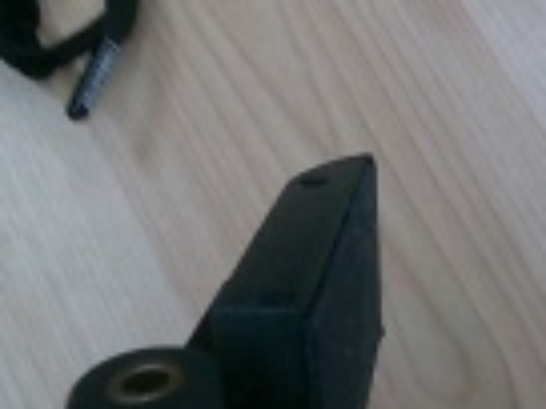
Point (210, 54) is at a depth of 7 in.
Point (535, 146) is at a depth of 7 in.
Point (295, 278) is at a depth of 3 in.
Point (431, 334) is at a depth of 6 in.
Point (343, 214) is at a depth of 3 in.
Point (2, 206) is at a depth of 7 in.
